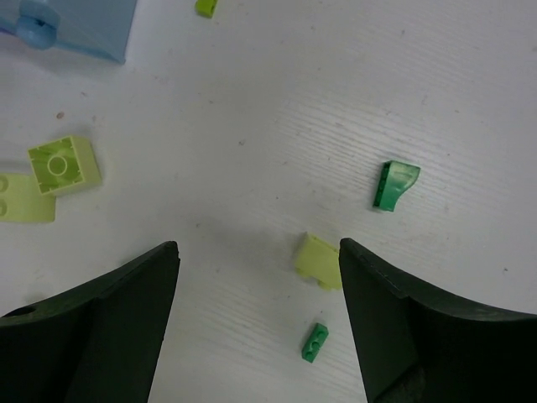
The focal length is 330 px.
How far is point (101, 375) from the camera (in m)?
0.081
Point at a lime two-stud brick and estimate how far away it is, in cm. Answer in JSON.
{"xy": [64, 165], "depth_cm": 21.6}
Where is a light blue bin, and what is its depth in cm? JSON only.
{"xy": [90, 27], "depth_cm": 18.4}
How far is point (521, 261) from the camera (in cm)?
22.1
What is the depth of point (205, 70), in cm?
22.5
